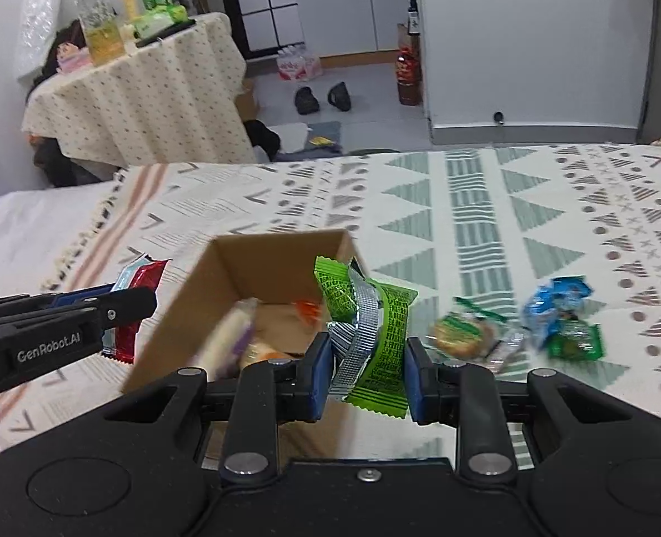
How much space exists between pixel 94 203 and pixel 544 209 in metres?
0.831

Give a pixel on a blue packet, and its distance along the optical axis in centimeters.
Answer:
(557, 298), 36.5 centimeters

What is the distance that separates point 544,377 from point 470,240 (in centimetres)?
43.3

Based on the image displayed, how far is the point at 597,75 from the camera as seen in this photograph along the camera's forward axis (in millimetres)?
1261

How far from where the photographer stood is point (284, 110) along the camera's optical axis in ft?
7.148

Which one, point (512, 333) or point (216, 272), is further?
point (216, 272)

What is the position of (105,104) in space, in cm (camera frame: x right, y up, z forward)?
(-50.5, 34.9, 76.8)

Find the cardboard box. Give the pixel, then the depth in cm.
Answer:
[269,267], 43.0 cm

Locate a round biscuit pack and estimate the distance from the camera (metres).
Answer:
[463, 337], 0.367 metres

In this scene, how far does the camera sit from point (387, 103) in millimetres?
1993

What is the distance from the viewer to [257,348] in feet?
1.249

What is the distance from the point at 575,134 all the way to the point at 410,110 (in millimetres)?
801

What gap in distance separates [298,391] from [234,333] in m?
0.299

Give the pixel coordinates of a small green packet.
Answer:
[577,342]

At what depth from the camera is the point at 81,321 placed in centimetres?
15.0

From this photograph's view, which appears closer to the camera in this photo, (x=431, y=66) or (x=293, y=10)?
(x=431, y=66)

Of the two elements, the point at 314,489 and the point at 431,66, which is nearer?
the point at 314,489

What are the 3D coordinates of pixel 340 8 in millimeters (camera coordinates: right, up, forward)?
(31, 1696, 2336)

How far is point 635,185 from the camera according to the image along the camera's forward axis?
0.485 meters

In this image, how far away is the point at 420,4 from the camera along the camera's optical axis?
1366 millimetres

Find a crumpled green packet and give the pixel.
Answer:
(374, 323)

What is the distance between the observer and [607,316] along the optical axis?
360 millimetres
